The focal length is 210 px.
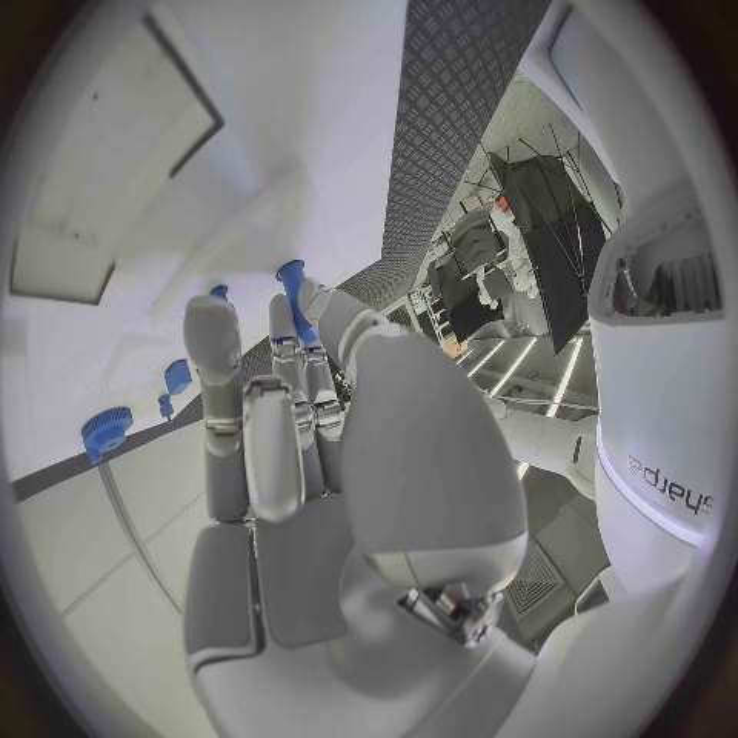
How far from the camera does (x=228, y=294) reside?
11.2 centimetres

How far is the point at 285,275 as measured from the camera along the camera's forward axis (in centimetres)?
12.8

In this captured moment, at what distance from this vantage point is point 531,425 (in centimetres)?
34.4

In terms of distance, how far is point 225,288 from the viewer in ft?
0.34
